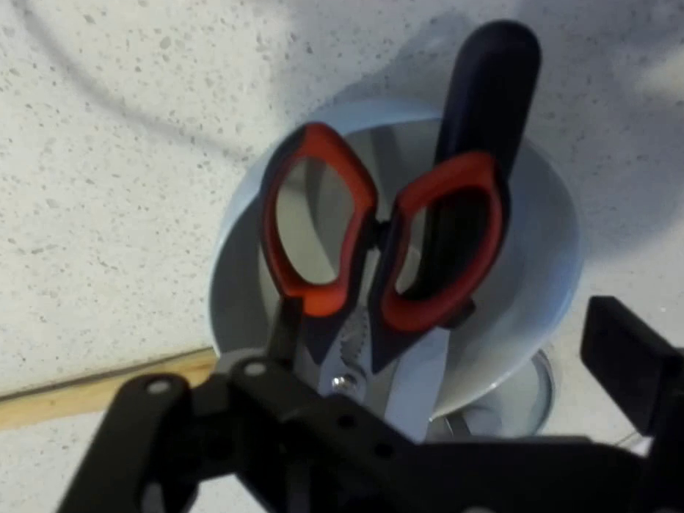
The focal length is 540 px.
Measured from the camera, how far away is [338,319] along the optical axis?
0.728 feet

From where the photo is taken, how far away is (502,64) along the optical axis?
0.566ft

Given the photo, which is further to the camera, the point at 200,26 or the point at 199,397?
the point at 200,26

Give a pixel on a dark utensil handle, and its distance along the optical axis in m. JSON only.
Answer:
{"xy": [491, 83], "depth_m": 0.176}

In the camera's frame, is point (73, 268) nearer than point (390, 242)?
No

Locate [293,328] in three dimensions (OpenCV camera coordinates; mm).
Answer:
(-12, 18, 138)

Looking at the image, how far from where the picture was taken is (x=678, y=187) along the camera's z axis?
0.329m

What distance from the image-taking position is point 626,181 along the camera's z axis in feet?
1.044

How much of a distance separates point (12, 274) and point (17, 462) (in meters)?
0.149

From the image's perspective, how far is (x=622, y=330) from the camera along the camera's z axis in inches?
5.51

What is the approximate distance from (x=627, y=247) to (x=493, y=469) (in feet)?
1.006

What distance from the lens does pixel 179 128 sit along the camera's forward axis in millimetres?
250

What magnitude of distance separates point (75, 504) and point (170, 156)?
20.0cm

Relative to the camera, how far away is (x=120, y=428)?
0.317ft

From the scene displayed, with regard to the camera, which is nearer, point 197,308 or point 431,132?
point 431,132

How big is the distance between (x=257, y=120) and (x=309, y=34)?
0.045 meters

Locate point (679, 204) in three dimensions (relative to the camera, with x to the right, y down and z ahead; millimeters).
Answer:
(210, -32, 336)

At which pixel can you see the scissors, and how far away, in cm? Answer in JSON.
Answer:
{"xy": [326, 300], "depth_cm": 21.6}

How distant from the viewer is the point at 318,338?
0.231m
